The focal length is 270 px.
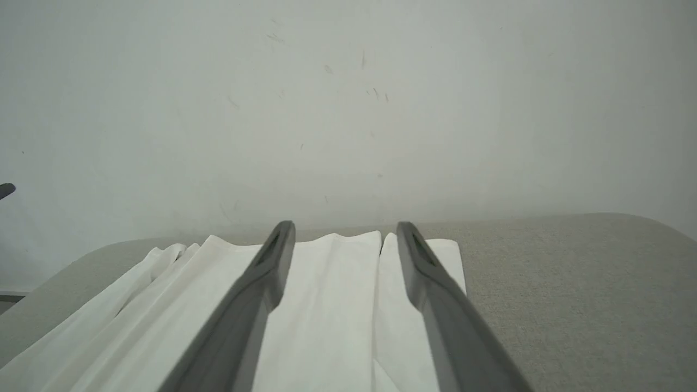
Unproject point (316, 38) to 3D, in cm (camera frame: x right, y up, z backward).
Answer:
(-5.3, 29.8, -44.4)

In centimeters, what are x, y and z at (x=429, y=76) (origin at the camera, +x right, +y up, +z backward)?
(13.9, 24.2, -45.6)

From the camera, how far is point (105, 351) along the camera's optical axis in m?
0.298

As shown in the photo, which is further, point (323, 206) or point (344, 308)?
point (323, 206)

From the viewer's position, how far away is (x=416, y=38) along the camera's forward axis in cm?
43.2

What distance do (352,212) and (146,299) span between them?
0.391 m

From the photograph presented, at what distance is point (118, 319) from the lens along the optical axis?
1.134 ft

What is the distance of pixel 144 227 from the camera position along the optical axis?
65.6 centimetres

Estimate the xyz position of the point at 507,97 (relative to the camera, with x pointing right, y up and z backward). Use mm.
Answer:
(275, 210, -460)

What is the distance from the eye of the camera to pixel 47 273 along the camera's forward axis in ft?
2.472

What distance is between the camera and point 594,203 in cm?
53.8

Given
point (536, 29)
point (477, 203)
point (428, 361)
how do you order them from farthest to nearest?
point (477, 203) > point (536, 29) > point (428, 361)

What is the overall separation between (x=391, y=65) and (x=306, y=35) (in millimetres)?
149

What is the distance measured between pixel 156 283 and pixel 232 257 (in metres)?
0.123

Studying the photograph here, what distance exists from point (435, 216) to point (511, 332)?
360mm

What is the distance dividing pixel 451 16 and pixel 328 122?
260 mm

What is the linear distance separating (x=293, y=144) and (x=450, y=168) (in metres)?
0.314

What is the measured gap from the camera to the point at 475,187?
54.7 centimetres

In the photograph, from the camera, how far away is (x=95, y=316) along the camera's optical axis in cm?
36.9

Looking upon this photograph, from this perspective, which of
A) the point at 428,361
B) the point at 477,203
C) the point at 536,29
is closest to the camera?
the point at 428,361

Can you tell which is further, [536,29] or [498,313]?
[536,29]

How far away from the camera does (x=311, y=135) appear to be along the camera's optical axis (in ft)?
1.709

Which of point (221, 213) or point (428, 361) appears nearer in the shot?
point (428, 361)
